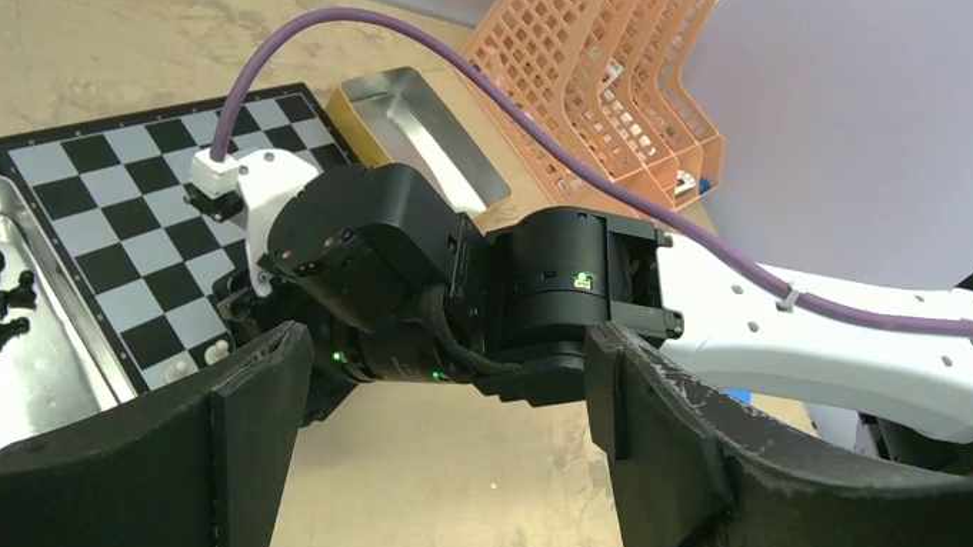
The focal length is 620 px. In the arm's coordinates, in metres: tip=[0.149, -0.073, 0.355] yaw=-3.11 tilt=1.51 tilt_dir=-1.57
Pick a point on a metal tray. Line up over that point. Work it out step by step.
Metal tray: at (52, 382)
Going straight down, the gripper lands: below the image
Gap right in the image ≈ -0.114 m
Gap up in the image ≈ 0.096 m
Image right, in the arm's axes = (cos(yaw), sin(yaw)) = (cos(-3.11), sin(-3.11)) = (-1.000, -0.032)
Image up, in the arm's axes = (-sin(yaw), cos(yaw)) = (0.032, -1.000)
Move = gap right * image right + gap up * image up = -0.114 * (-1.000, -0.032) + 0.096 * (0.032, -1.000) = (0.117, -0.092) m
New position = tip + move = (0.149, -0.073) + (0.117, -0.092) = (0.266, -0.165) m
Distance to move = sqrt(0.117^2 + (-0.092)^2) = 0.149 m
Lined up already (within 0.02 m)? 0.149 >= 0.02, so no
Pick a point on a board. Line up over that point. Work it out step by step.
Board: at (97, 172)
Going straight down, the gripper lands: below the image
Gap right in the image ≈ -0.145 m
Gap up in the image ≈ 0.253 m
Image right, in the arm's axes = (cos(yaw), sin(yaw)) = (cos(-3.11), sin(-3.11)) = (-1.000, -0.032)
Image up, in the arm's axes = (-sin(yaw), cos(yaw)) = (0.032, -1.000)
Move = gap right * image right + gap up * image up = -0.145 * (-1.000, -0.032) + 0.253 * (0.032, -1.000) = (0.153, -0.248) m
New position = tip + move = (0.149, -0.073) + (0.153, -0.248) = (0.302, -0.321) m
Distance to move = sqrt(0.153^2 + (-0.248)^2) = 0.291 m
Lined up already (within 0.02 m)? 0.291 >= 0.02, so no
